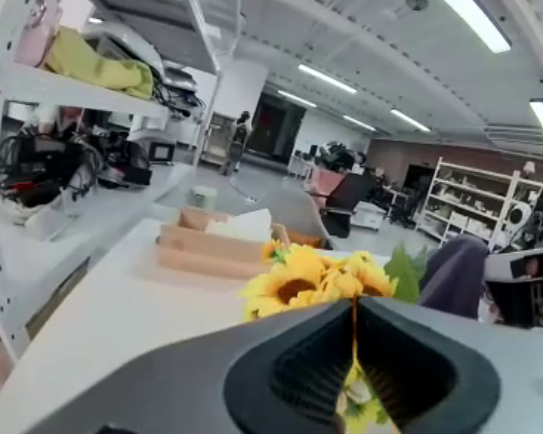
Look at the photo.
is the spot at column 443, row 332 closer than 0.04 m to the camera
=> nope
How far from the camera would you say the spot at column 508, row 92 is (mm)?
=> roughly 1637 mm
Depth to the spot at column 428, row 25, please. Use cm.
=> roughly 151.5 cm
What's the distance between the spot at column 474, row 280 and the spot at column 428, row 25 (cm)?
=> roughly 294.0 cm
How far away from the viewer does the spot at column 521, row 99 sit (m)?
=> roughly 1.561 m
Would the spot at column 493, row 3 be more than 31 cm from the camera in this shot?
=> yep
